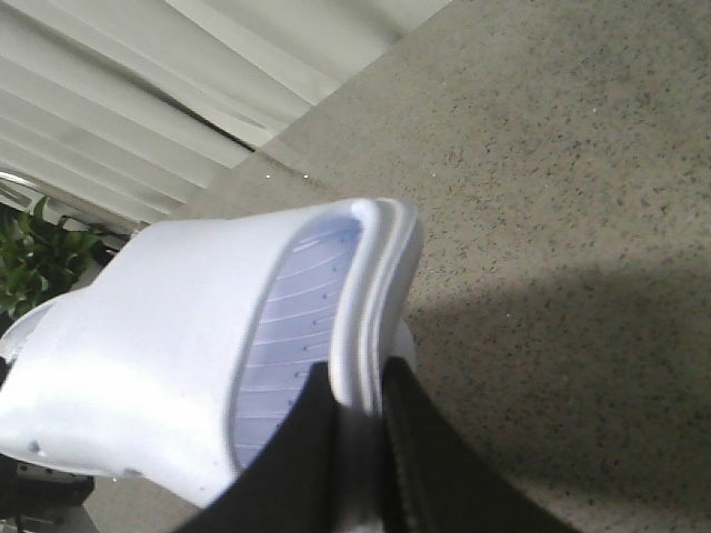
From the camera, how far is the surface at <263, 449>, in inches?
Roughly 3.2 inches.

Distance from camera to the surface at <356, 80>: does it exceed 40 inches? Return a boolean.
False

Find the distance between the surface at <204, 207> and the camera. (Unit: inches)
Roughly 44.5 inches.

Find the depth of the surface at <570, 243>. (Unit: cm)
Roughly 29.6 centimeters.

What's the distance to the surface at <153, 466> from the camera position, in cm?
Roughly 15.1 centimeters.

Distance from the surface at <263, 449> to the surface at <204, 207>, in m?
Roughly 1.100 meters.

